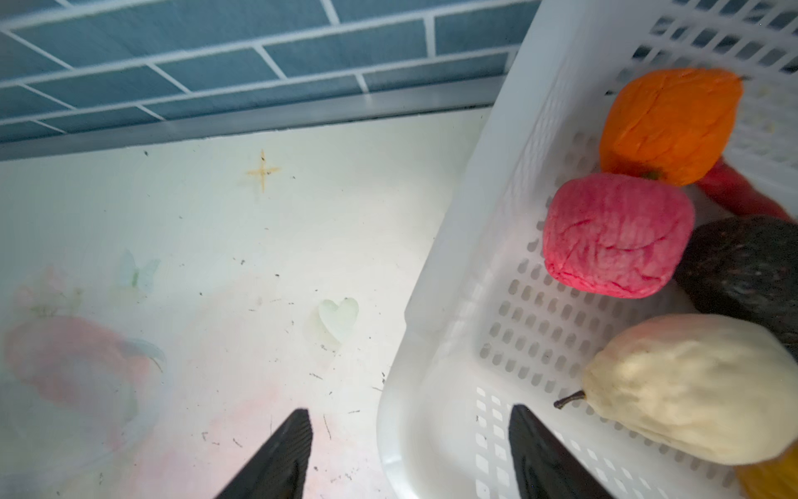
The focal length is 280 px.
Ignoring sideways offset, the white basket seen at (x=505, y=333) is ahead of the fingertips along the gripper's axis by 3.7 in.
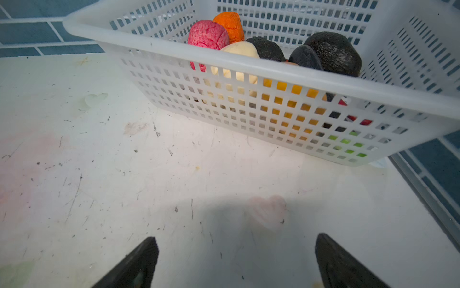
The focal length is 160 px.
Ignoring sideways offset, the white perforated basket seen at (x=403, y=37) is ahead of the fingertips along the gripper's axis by 7.1 in.
